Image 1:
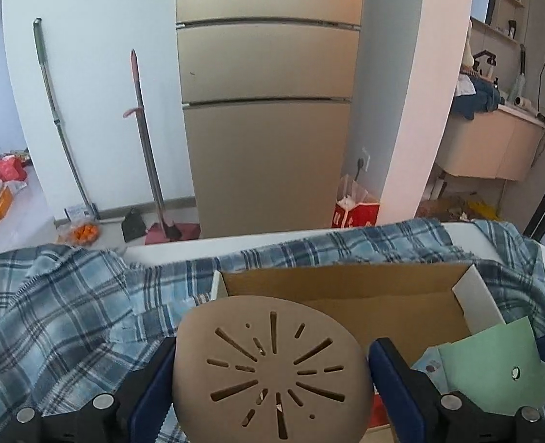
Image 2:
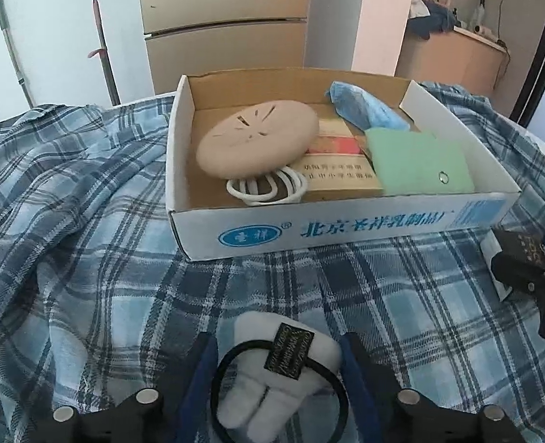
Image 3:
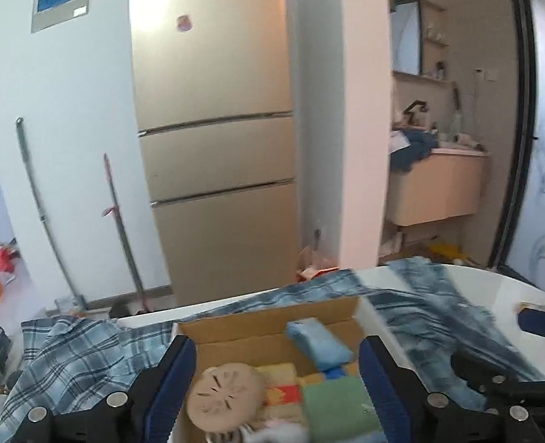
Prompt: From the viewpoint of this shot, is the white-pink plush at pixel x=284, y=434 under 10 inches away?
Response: Yes.

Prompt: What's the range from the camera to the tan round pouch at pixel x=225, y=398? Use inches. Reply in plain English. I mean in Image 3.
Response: Its depth is about 9.3 inches.

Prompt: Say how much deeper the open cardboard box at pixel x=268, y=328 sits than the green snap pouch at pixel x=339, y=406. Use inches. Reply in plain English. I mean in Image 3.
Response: 4.8 inches.

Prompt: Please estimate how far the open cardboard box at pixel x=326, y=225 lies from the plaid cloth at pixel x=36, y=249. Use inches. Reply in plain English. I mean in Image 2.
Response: It's about 6.5 inches.

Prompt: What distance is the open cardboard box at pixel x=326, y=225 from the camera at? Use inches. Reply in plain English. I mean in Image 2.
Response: Looks like 6.0 inches.

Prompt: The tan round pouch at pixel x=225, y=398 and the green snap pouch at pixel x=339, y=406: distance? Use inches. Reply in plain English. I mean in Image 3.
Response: Best guess: 4.2 inches.

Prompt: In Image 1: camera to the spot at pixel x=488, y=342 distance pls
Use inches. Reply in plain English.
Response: That's 5.4 inches.

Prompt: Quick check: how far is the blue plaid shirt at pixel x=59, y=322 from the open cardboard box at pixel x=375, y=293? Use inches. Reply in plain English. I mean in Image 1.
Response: About 11.1 inches, straight-line.

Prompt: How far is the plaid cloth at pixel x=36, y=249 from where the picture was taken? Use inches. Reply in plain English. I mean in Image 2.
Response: About 5.3 inches from the camera.

